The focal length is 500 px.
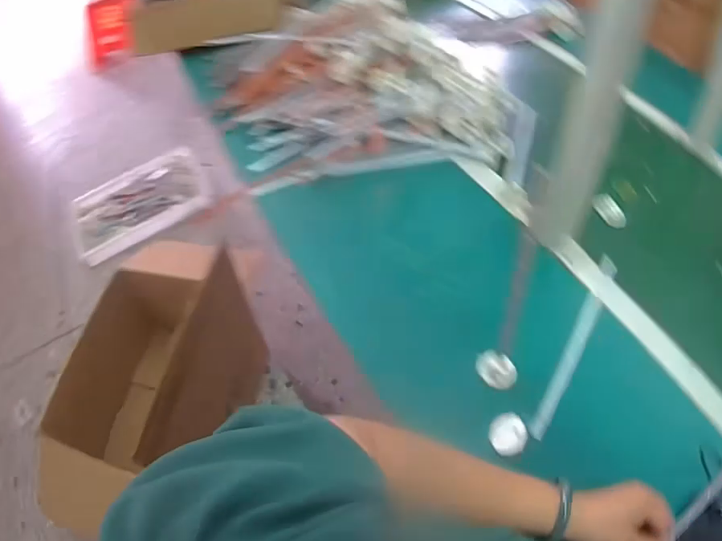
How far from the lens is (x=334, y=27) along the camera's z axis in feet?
2.799

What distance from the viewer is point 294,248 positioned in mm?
683

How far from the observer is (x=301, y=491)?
8.21 inches

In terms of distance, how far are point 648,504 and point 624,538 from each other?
3.8cm

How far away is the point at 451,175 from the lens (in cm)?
71.9

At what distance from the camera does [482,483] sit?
1.157ft

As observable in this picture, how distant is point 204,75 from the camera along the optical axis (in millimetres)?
1000

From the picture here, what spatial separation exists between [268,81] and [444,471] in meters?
0.745

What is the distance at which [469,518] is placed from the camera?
0.351 meters

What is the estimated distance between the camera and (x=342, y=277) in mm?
631

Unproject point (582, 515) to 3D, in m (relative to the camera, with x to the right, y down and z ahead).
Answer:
(0.180, 0.206, 0.346)

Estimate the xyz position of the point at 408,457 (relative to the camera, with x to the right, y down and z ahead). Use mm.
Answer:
(34, 142, 356)

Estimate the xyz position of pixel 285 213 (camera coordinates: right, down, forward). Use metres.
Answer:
(-0.113, -0.084, 0.722)

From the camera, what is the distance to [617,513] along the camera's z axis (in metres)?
0.342
